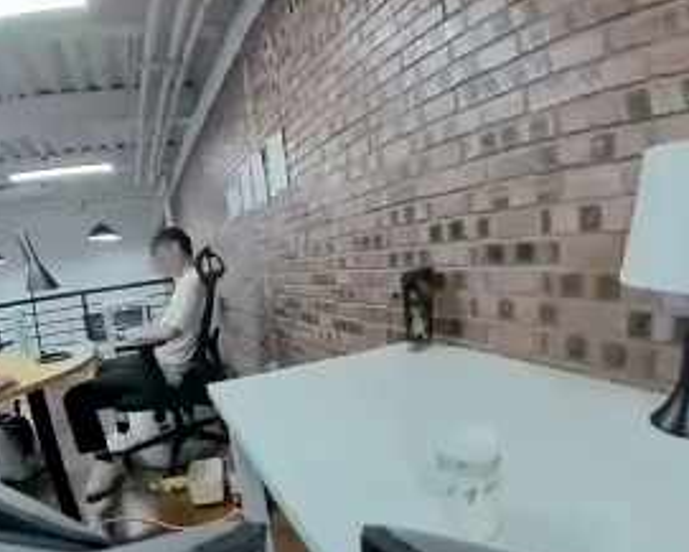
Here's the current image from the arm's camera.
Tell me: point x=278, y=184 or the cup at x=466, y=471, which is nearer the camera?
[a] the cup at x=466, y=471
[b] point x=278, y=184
a
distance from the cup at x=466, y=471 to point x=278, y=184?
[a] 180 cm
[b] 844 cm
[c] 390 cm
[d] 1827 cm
a
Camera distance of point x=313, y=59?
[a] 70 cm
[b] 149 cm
b
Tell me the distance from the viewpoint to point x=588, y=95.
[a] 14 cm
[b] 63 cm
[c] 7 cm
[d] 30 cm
b
